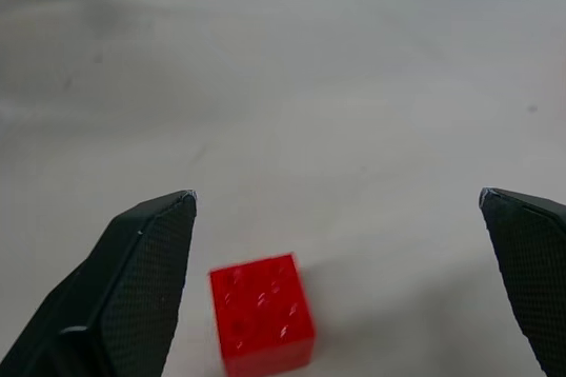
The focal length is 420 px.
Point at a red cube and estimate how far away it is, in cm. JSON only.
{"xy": [261, 316], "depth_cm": 12.7}
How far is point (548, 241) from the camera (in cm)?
7.5
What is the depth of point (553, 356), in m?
0.073
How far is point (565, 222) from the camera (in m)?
0.073
